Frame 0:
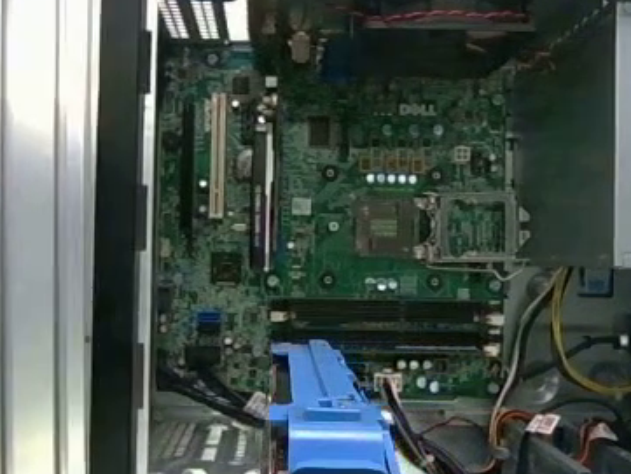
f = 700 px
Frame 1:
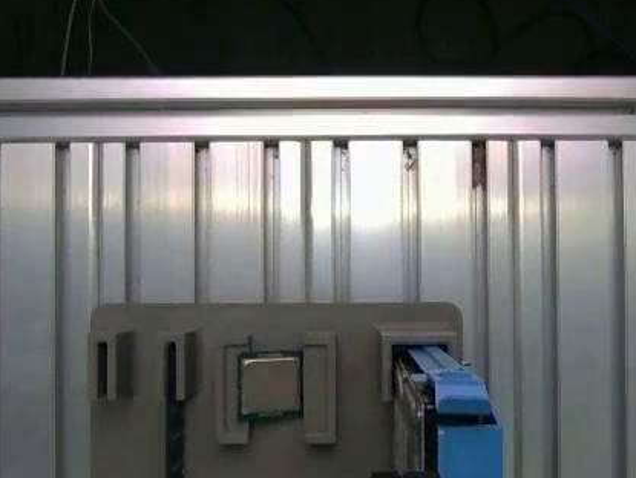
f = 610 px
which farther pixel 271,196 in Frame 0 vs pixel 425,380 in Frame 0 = pixel 425,380 in Frame 0
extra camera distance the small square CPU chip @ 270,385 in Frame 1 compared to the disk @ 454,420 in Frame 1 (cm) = 14.2
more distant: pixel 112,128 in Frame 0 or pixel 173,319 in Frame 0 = pixel 173,319 in Frame 0
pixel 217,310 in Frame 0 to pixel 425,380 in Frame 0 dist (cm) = 15.2
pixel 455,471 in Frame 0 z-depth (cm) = 42.7
